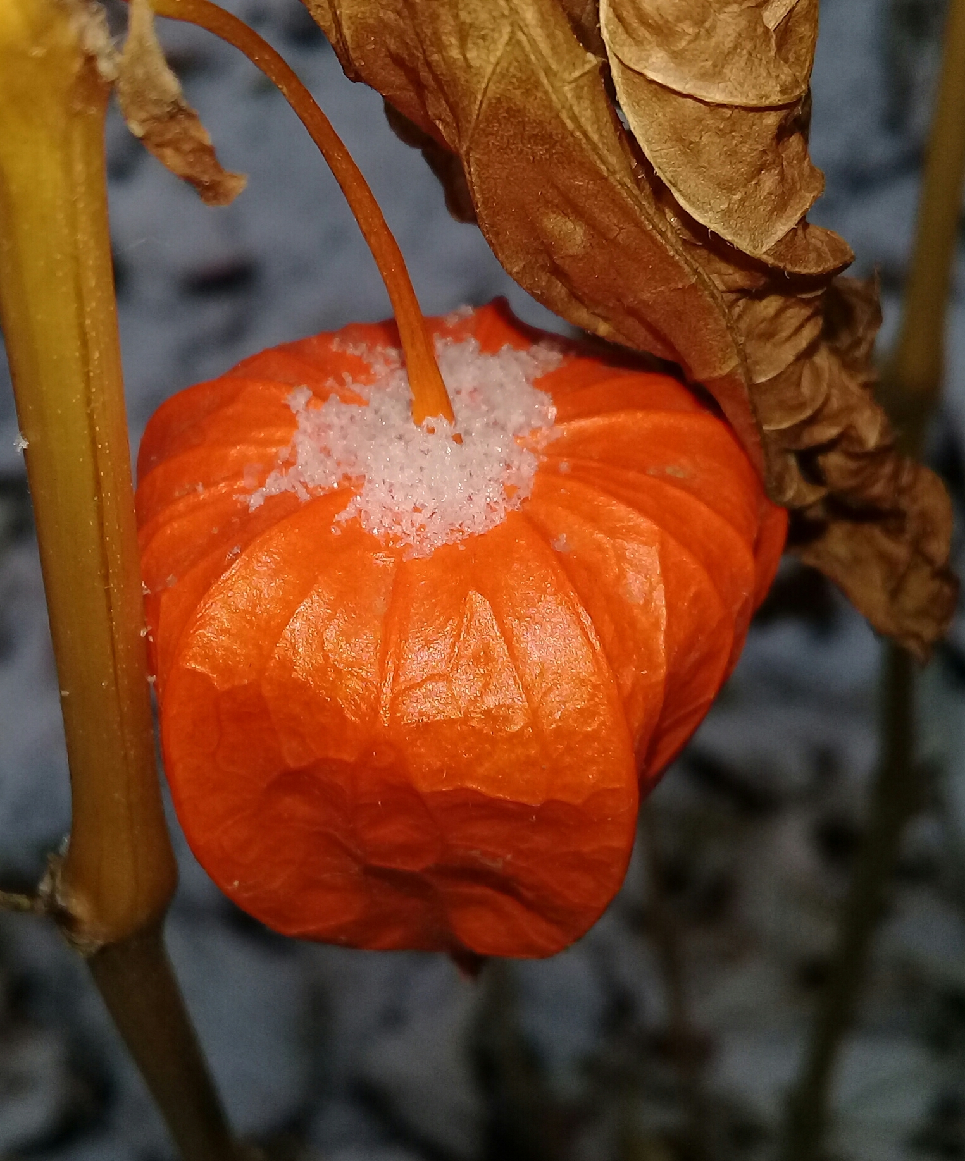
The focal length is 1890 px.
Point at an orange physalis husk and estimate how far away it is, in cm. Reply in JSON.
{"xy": [439, 655], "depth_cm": 13.1}
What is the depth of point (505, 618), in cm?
13.2
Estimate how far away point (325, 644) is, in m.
0.132
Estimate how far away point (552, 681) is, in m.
0.131
